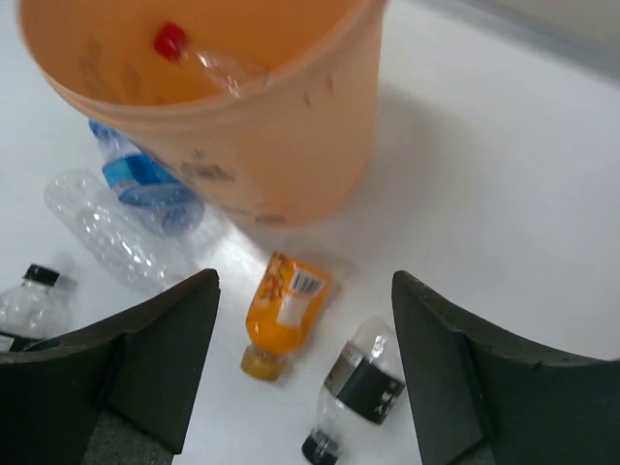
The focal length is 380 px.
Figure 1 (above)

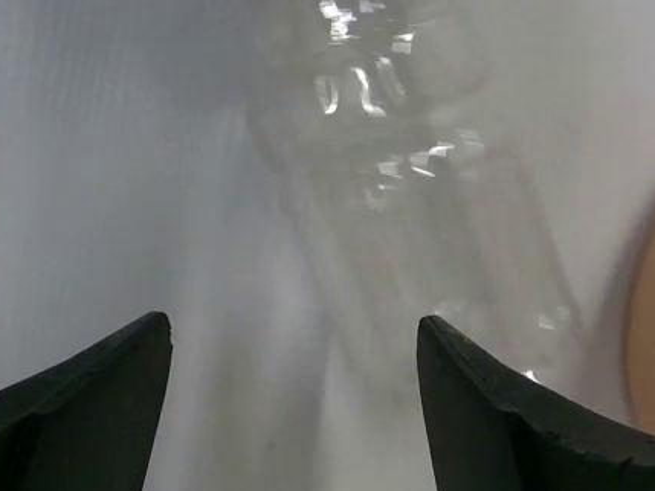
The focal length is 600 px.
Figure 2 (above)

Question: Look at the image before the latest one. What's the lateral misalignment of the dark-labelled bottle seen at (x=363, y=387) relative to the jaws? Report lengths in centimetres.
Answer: 4.3 right

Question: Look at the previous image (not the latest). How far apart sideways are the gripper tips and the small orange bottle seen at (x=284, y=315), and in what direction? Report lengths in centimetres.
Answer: 2.5 left

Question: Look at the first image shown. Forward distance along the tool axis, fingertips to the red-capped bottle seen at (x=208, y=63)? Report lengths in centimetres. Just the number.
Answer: 27.9

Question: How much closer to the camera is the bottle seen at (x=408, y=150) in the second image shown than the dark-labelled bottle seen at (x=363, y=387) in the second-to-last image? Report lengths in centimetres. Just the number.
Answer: 9.9

